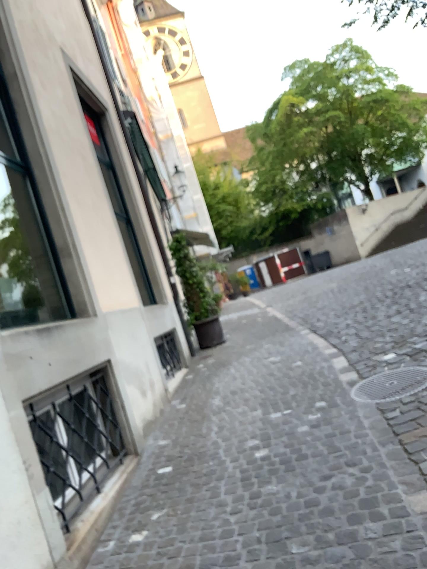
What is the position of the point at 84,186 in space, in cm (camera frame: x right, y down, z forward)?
(-132, -98, 491)

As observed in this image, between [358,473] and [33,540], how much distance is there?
1.75 metres

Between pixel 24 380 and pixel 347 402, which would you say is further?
pixel 347 402

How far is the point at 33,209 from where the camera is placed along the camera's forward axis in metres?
4.24

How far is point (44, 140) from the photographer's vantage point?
4.19 m

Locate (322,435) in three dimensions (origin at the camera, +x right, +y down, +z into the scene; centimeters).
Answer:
(76, 107, 338)

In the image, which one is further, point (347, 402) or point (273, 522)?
point (347, 402)

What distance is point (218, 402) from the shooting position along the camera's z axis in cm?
484

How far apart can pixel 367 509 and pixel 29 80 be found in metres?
4.26

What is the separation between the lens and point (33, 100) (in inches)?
168

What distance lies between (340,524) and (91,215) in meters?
3.61

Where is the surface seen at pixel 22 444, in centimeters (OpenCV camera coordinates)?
(-97, 81, 242)

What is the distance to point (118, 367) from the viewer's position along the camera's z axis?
14.0 ft

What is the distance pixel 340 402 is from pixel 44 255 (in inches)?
112

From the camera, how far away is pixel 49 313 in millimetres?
4250

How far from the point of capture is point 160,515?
2.96 m

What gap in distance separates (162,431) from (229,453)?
110cm

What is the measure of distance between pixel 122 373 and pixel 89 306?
740mm

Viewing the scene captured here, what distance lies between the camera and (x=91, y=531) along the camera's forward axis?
2936 mm

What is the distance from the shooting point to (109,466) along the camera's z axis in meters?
3.61
